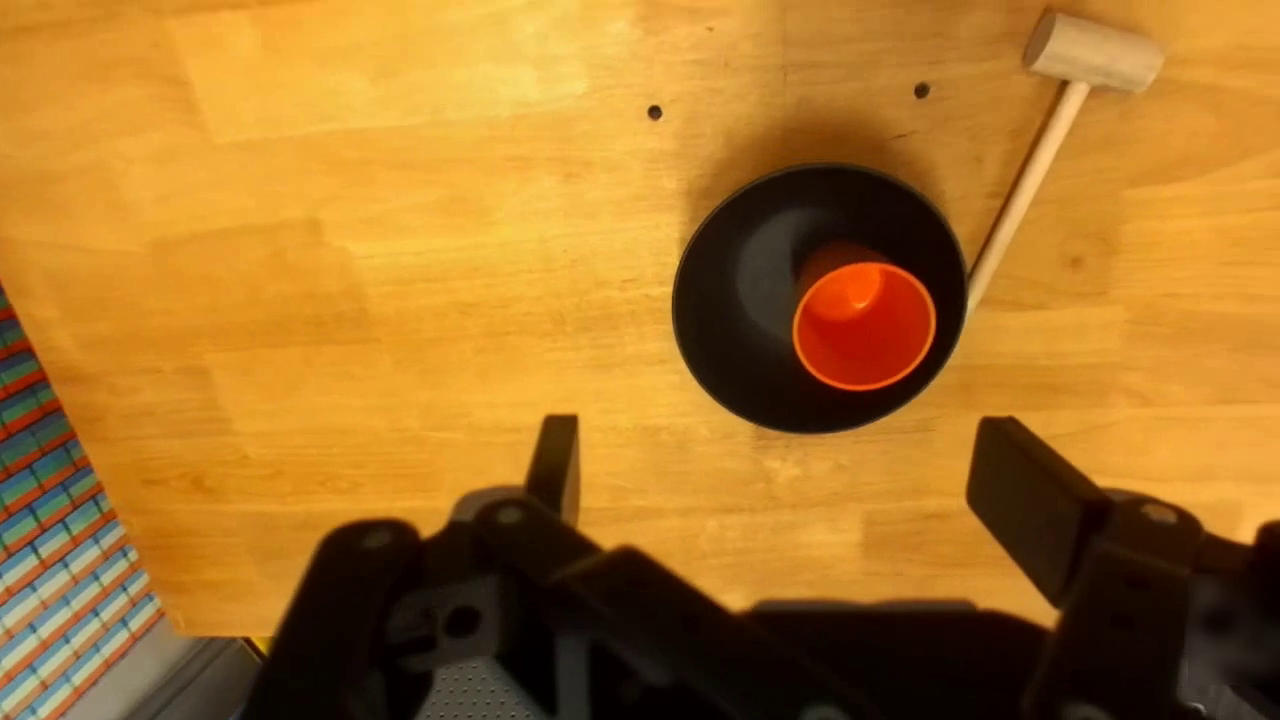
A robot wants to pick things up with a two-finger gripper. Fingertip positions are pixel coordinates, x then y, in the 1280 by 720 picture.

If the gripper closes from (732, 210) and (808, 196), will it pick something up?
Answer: No

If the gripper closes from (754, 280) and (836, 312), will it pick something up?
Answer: Yes

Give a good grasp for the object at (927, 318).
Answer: [[778, 305], [820, 302]]

